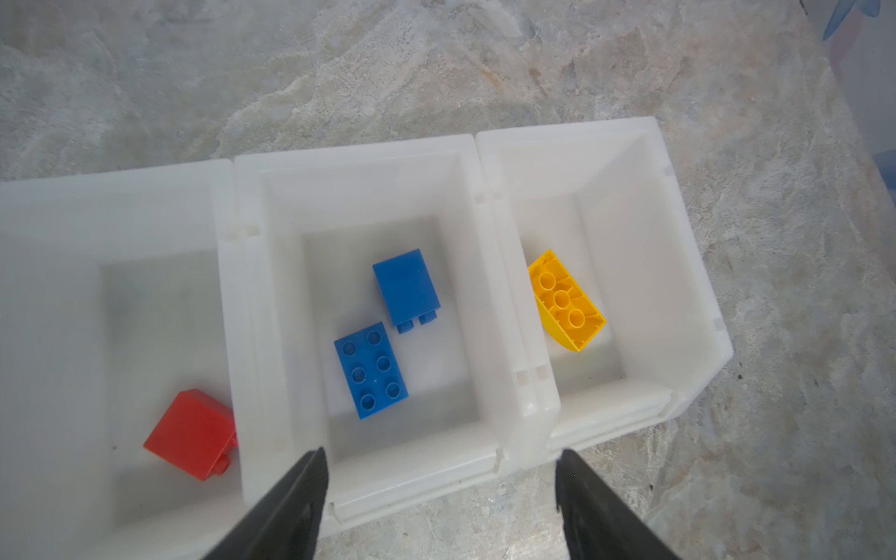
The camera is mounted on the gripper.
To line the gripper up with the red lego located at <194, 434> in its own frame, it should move 5.4 inches to the left and 2.4 inches down.
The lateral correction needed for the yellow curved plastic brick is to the right.
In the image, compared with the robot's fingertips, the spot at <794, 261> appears higher.
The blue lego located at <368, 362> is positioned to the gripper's left.
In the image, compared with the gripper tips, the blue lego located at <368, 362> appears higher.
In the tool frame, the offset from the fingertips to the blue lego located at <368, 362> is 1.7 inches to the left, 1.5 inches down and 3.7 inches forward.
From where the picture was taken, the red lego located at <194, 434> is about 7.0 inches away.
